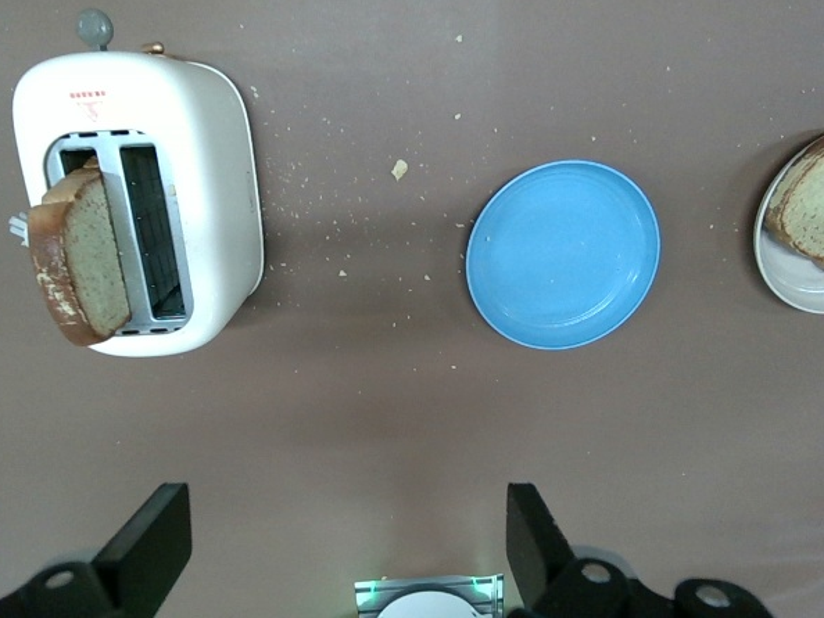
Operator: For reaching the toaster, does the slice go up or down in the picture?
A. up
B. down
Robot: A
Operator: Tell me which way the toaster should move sideways to be centred in the frame.
A. right
B. left
Robot: A
Operator: In the picture, do the jaws of the gripper sit to the left or to the right of the slice?
A. left
B. right
Robot: B
